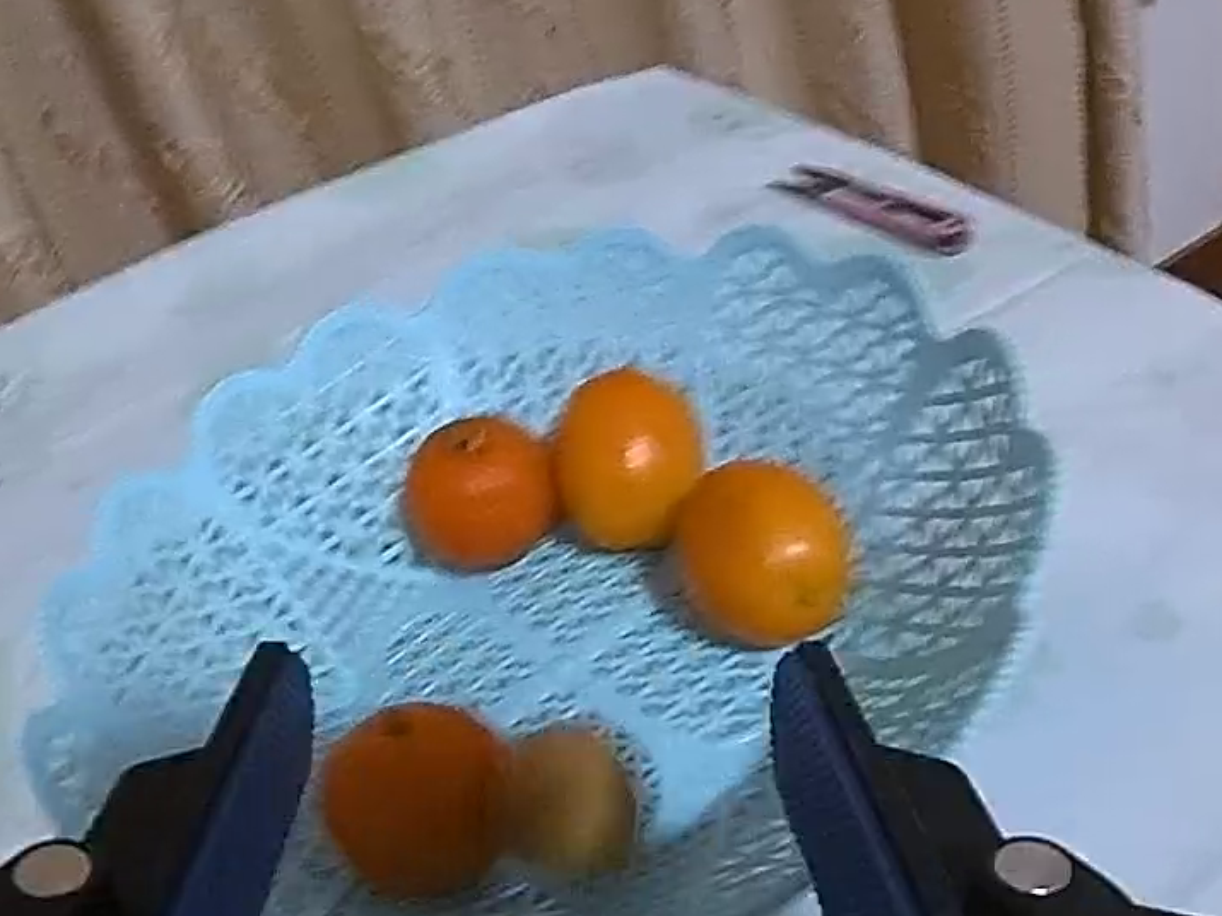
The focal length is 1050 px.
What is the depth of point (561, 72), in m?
0.815
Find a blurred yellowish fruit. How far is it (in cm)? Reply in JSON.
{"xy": [576, 797], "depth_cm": 17.2}
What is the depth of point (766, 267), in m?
0.260
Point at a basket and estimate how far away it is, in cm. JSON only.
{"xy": [202, 481], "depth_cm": 26.5}
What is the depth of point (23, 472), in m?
0.396
